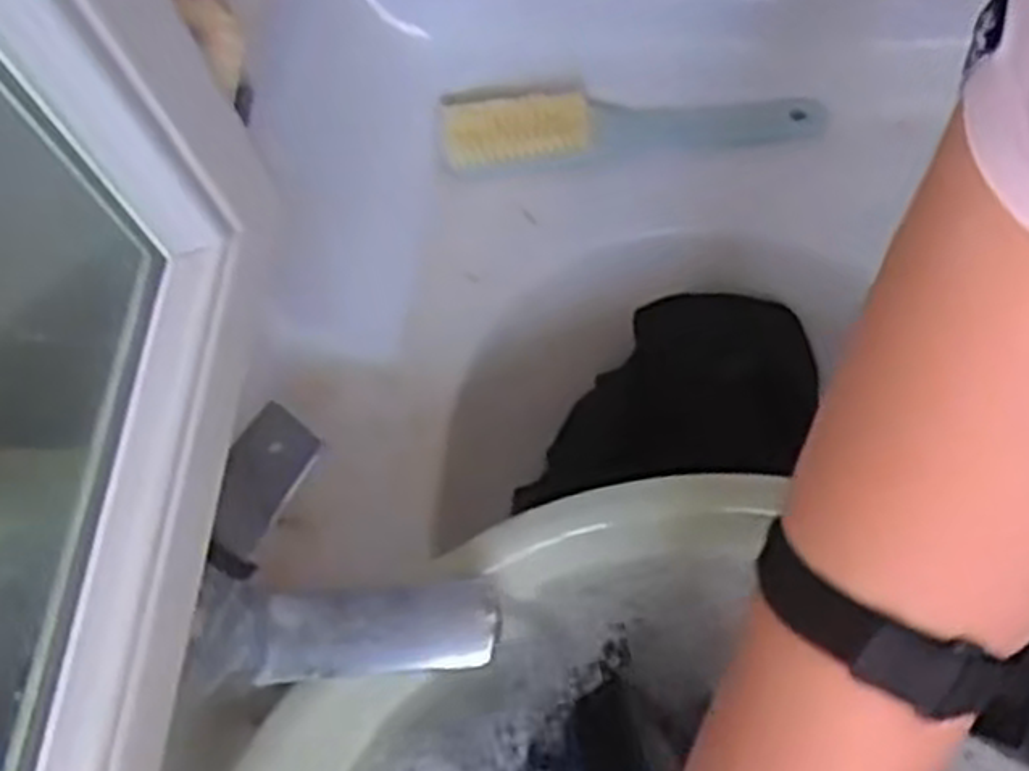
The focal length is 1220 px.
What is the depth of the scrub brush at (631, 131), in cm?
78.4
